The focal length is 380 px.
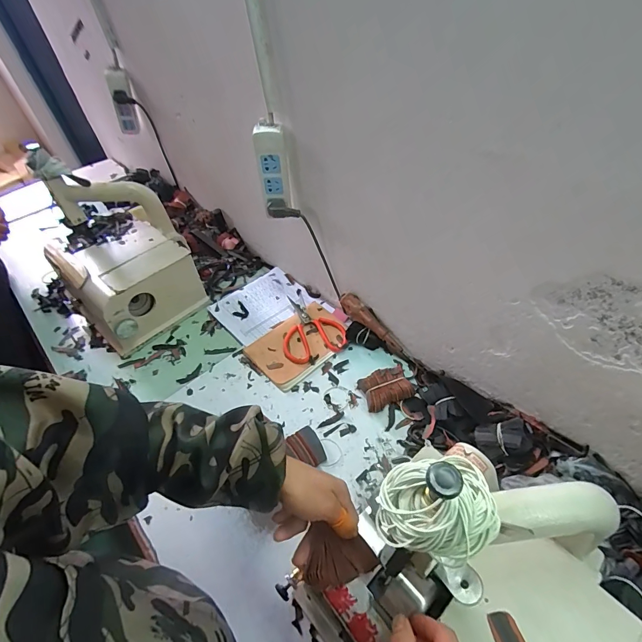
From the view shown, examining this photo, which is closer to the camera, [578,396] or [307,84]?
[578,396]

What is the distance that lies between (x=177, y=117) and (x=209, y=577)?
959 mm

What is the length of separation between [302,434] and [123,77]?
959 mm

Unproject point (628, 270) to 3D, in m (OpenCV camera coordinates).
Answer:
(0.311, -0.052, 0.381)

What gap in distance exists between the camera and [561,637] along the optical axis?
13.85 inches

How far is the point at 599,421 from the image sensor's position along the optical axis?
1.648 ft

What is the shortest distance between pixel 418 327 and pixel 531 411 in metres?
0.220

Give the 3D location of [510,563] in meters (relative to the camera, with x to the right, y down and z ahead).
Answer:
(0.199, 0.255, 0.395)

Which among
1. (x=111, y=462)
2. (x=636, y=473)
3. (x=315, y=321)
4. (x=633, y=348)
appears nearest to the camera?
(x=111, y=462)

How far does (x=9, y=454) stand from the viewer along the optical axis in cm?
25.9

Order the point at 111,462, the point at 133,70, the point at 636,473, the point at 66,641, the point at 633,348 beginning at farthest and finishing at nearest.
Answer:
1. the point at 133,70
2. the point at 636,473
3. the point at 633,348
4. the point at 111,462
5. the point at 66,641

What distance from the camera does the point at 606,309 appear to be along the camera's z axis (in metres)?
0.415

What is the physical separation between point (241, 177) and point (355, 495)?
3.271 feet

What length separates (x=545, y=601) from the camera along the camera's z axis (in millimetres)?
372

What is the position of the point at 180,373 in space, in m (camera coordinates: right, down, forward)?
(-0.290, 0.107, 0.776)

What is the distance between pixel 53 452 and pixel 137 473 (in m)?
0.071

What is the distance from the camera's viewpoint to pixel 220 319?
870 mm

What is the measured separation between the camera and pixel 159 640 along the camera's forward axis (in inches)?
11.91

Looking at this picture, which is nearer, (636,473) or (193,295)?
(636,473)

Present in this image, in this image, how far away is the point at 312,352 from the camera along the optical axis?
77.1 centimetres

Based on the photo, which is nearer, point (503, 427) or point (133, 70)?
point (503, 427)

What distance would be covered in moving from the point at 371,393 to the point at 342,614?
352mm

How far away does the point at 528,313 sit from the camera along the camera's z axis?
1.607 ft
